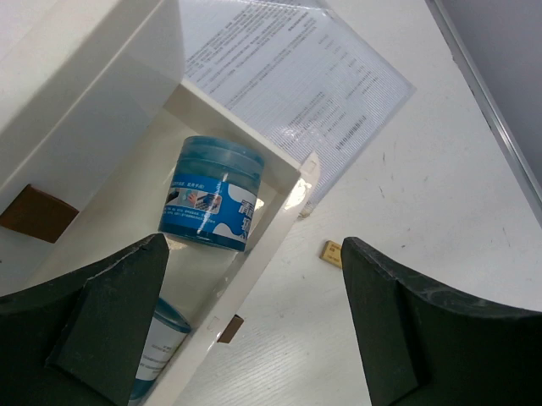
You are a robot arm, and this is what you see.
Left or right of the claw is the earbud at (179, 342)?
I don't see the earbud anywhere in the frame.
